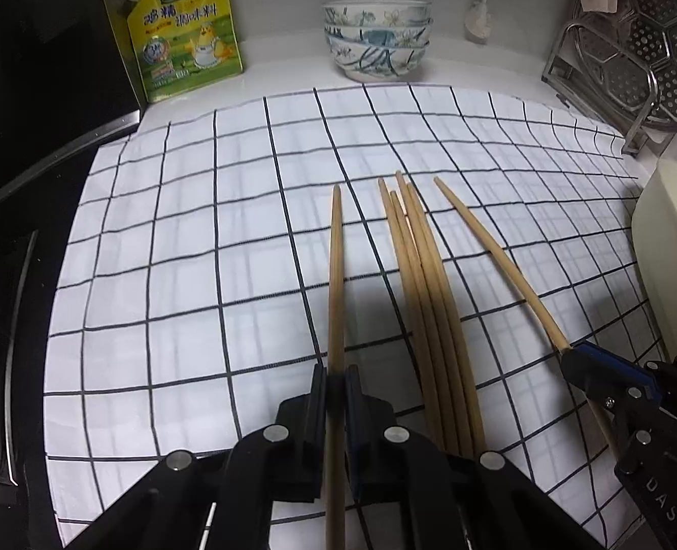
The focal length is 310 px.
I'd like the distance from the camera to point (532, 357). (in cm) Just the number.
15.4
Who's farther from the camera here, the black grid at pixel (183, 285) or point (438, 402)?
black grid at pixel (183, 285)
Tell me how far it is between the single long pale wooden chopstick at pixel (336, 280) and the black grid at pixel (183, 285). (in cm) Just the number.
9.0
